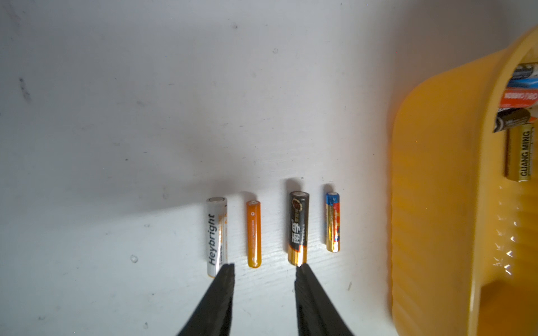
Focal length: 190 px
closest to claw, the fatter black-gold battery near x=299, y=197 or the blue-and-gold battery near x=331, y=196 = The fatter black-gold battery
hand move to the white battery near x=215, y=204 = Left 3.2cm; up 1.4cm; forward 3.3cm
left/right shift for the orange battery near x=253, y=205 = Left 0.9cm
